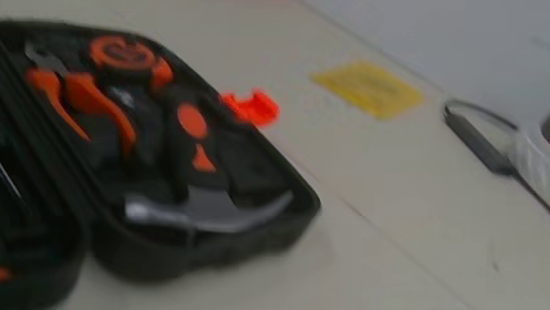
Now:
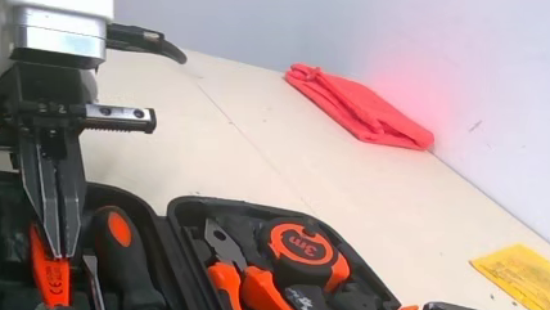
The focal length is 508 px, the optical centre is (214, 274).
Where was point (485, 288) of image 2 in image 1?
[322, 95]
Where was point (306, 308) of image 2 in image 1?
[125, 100]
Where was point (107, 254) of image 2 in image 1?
out of view
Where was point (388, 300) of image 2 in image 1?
[208, 92]
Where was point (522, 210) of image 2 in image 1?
[368, 34]
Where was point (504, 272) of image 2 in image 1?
[342, 81]
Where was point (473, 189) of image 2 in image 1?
[324, 21]
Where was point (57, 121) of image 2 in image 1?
out of view
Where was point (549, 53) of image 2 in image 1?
out of view
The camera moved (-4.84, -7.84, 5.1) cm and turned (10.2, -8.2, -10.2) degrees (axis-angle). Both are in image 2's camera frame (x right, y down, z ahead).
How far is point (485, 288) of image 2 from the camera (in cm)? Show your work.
Match in image 1: (322, 95)
Lens distortion: small
With the camera's turn undone = (322, 95) rotated by (-10.2, 8.2, 10.2) degrees = (417, 214)
Parallax in y = 214 - 288 = -74 px
Pixels from centre = 214 - 274 = -60 px
Depth = (focal length * move down - pixels from centre * move ahead) / parallax = (508 * (-7.84) - (-60) * 5.1) / (-74) = (-3982.72 - (-306)) / (-74) = -3676.72 / (-74) = 49.7 cm
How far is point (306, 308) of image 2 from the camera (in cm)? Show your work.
Match in image 1: (125, 100)
Lens distortion: small
With the camera's turn undone = (125, 100) rotated by (-10.2, 8.2, 10.2) degrees = (223, 191)
Parallax in y = 191 - 308 = -117 px
Pixels from centre = 191 - 274 = -83 px
Depth = (focal length * move down - pixels from centre * move ahead) / parallax = (508 * (-7.84) - (-83) * 5.1) / (-117) = (-3982.72 - (-423.3)) / (-117) = -3559.42 / (-117) = 30.4 cm
